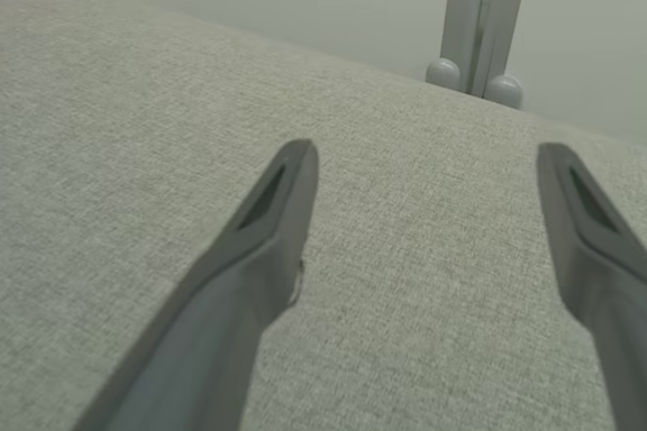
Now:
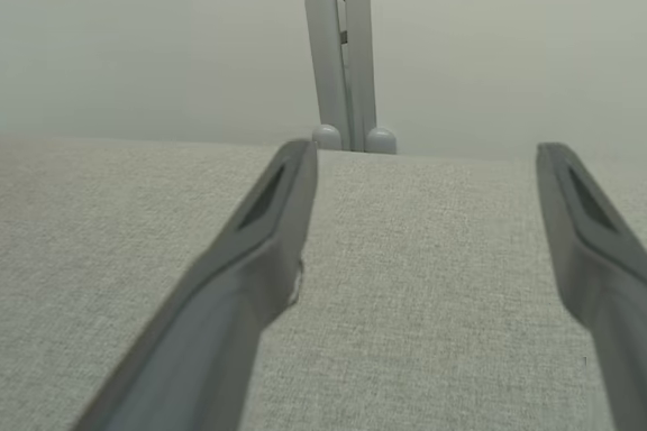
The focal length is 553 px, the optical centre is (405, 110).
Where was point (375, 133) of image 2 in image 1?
[499, 81]
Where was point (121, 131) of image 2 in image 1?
[219, 17]
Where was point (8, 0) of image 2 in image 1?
out of view
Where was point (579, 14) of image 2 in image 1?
out of view
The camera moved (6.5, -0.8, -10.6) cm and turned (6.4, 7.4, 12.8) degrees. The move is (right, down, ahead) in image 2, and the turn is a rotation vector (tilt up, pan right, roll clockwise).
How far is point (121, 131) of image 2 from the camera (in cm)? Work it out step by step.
In image 1: (219, 17)
Lens distortion: small
With the camera's turn undone = (219, 17) rotated by (-6.4, -7.4, -12.8) degrees = (128, 129)
Disparity in x = 128 - 121 = 7 px, too small to triangulate
Depth ~ 79.2 cm
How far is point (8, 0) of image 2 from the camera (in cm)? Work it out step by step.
In image 1: out of view, so can't triangulate
Depth ~ 72.8 cm
